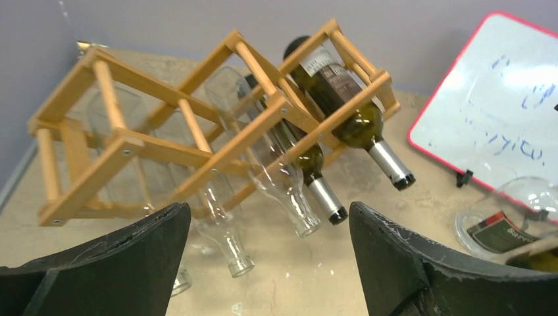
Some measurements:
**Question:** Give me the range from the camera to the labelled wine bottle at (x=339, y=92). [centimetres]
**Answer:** 40.7

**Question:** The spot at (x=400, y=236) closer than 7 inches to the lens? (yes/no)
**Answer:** Yes.

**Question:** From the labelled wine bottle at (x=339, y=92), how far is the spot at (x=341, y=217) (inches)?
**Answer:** 7.0

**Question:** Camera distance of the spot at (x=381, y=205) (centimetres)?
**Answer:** 53.0

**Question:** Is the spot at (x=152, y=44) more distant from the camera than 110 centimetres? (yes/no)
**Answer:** No.

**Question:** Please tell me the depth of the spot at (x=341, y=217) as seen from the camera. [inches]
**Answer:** 15.8

